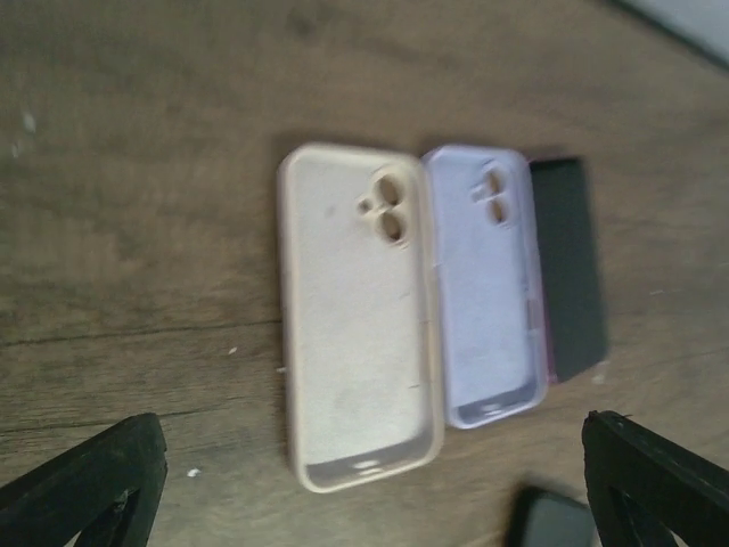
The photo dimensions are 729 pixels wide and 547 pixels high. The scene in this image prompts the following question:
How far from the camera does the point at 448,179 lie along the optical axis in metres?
0.247

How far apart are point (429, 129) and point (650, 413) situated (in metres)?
0.303

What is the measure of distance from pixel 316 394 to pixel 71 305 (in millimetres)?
101

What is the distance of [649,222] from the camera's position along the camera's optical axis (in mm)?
375

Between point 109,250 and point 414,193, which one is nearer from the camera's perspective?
point 109,250

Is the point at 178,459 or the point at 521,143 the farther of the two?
the point at 521,143

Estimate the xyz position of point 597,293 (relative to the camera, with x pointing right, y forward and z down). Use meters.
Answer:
(0.162, 0.315, 0.011)

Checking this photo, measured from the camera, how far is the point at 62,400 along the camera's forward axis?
15.2 centimetres

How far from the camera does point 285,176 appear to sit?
19.0 cm

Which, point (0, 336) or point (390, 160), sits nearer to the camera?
point (0, 336)

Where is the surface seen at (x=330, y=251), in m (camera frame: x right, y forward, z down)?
(-0.017, 0.204, -0.012)

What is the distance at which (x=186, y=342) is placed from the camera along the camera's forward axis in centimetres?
17.5

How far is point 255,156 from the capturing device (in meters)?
0.192

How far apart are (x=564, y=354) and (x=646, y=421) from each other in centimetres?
13.7

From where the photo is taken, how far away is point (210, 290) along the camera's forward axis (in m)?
0.180

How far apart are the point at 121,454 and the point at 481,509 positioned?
0.766 feet

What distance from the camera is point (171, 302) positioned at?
172mm
